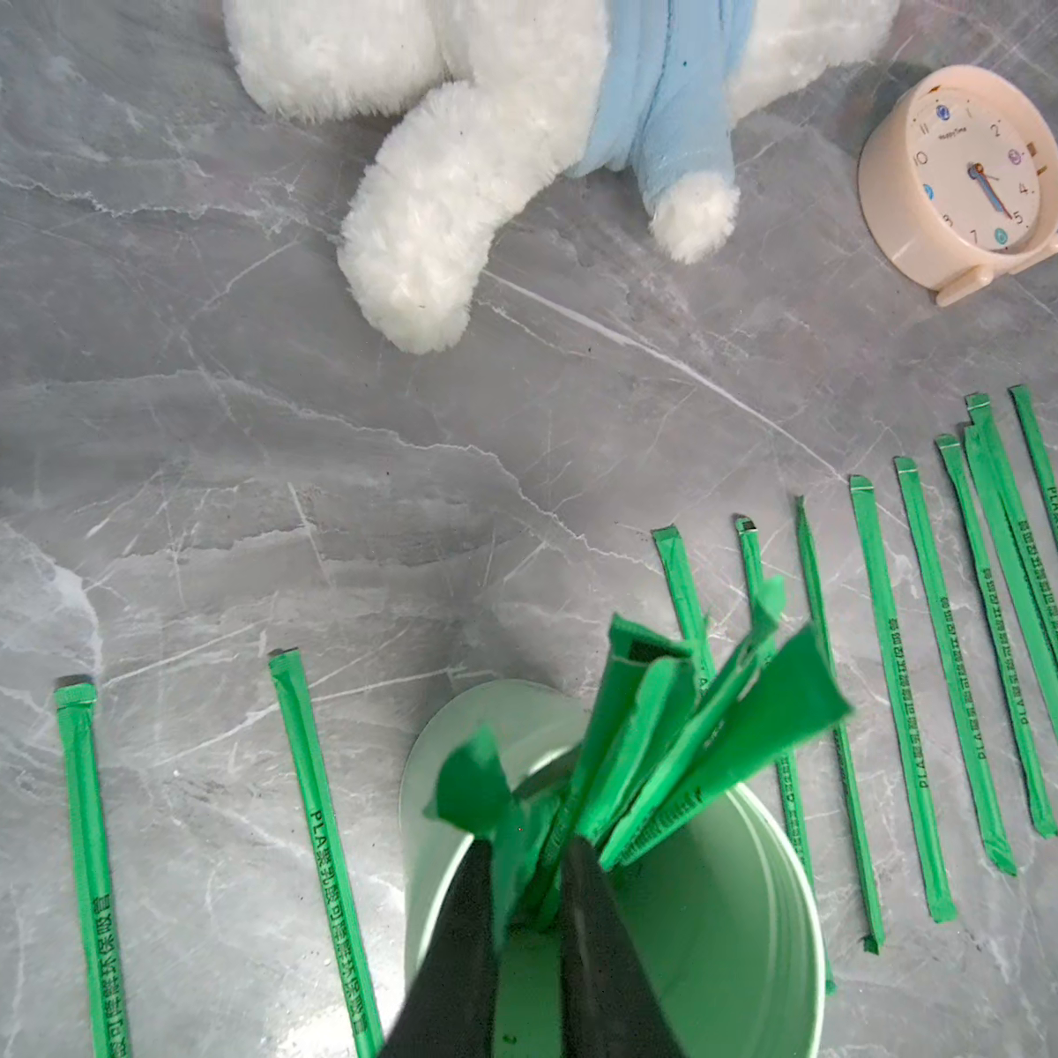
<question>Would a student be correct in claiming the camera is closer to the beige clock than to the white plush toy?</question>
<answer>No.</answer>
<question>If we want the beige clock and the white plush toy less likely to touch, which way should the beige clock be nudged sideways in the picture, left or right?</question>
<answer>Right.</answer>
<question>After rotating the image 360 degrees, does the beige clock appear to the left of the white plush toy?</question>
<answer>No.</answer>
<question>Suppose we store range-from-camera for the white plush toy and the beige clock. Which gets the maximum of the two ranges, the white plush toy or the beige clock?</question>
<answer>The beige clock.</answer>
